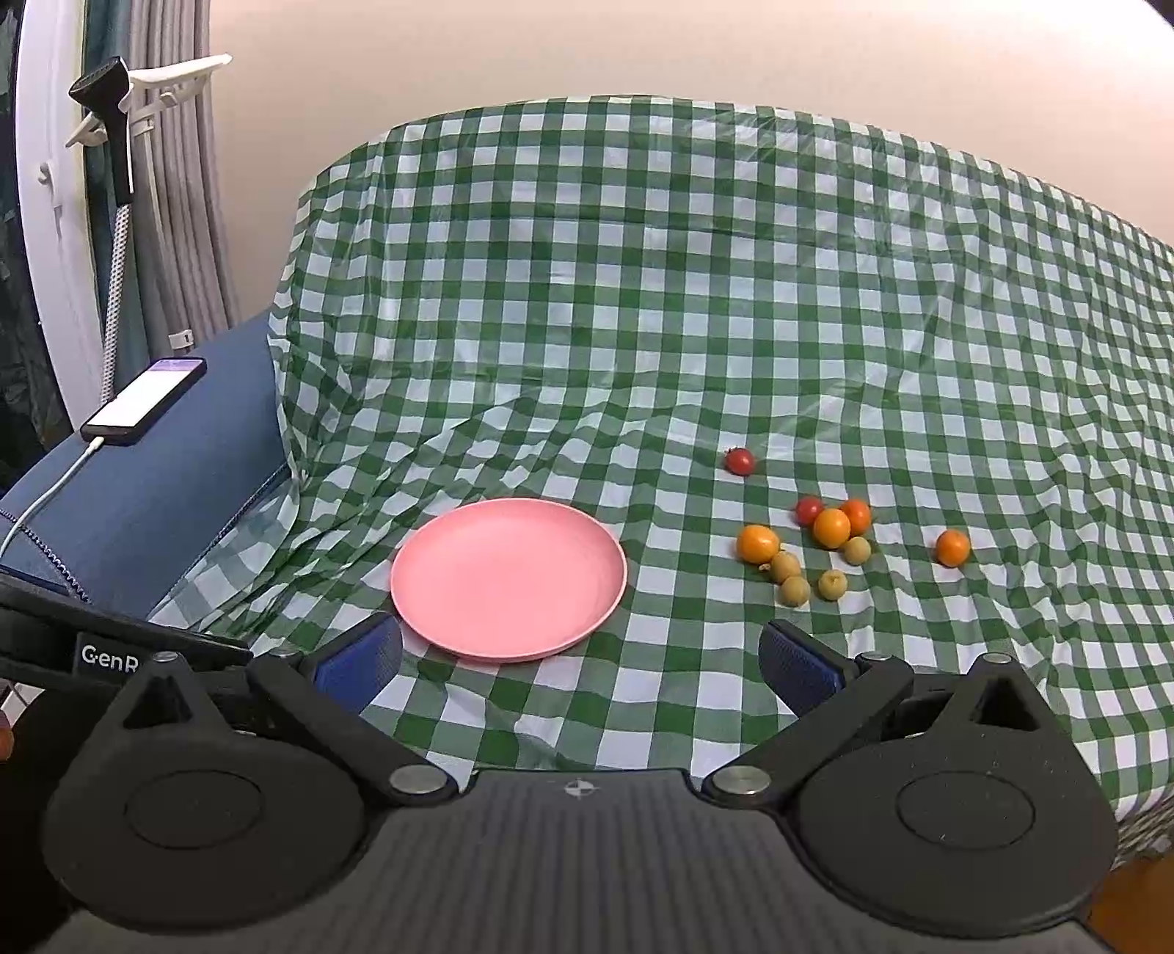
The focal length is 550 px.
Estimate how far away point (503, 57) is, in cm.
69.6
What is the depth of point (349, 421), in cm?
65.7
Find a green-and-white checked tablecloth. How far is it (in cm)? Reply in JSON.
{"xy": [661, 309], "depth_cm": 71.0}
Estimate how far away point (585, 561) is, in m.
0.487
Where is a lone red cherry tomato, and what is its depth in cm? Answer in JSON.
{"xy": [739, 461], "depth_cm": 59.8}
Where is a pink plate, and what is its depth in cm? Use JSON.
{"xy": [508, 580], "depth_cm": 46.8}
